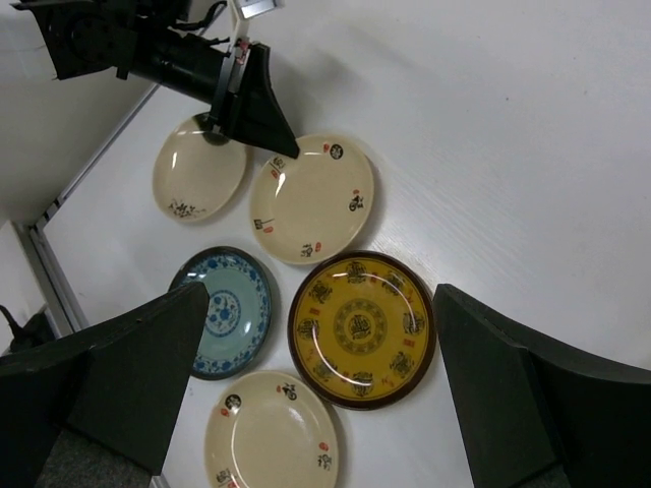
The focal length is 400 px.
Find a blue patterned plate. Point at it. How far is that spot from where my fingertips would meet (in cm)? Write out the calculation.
Where the fingertips would meet: pixel (318, 292), depth ≈ 14.9 cm
Blue patterned plate: pixel (225, 310), depth ≈ 46.0 cm
Forward = object depth - fingertip depth = 46.0 - 14.9 = 31.1 cm
Right of the fingertips ≈ -12.0 cm
Down from the fingertips ≈ 6.1 cm
Total distance = sqrt(forward^2 + right^2 + down^2) = sqrt(31.1^2 + (-12.0)^2 + 6.1^2) = 33.9 cm
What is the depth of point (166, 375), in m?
0.115
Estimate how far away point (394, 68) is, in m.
0.454
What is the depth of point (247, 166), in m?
0.500
